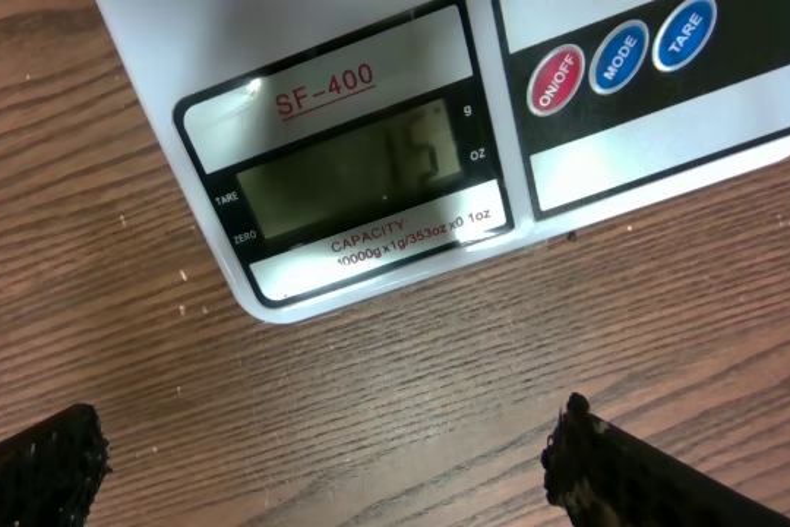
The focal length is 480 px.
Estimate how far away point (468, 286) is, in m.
0.140
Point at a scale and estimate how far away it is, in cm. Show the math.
Location: (398, 136)
Edges: (170, 161), (774, 161)
Apparent span = 774 - 170 = 604 px
Actual span: about 14.6 cm
Depth = focal length * actual span / apparent span = 480 * 14.6 / 604 = 11.6 cm
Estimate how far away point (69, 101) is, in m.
0.126
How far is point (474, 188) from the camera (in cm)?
11.6
